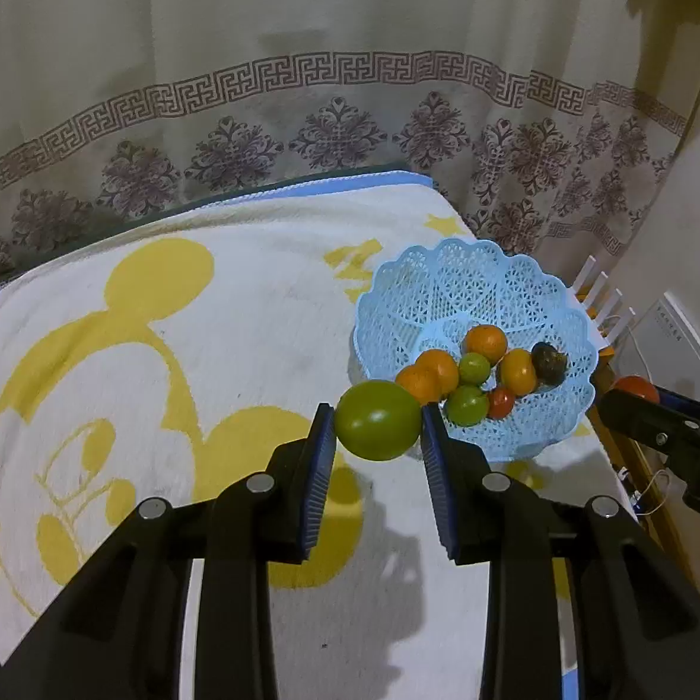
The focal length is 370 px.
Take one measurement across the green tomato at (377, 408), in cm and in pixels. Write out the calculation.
Physical size: about 2.8 cm
Edges: (377, 379), (377, 461)
Size in pixels = 461 - 379 = 82 px
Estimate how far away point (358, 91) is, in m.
0.434
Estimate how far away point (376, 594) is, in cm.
21.5
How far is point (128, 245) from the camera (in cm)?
40.5
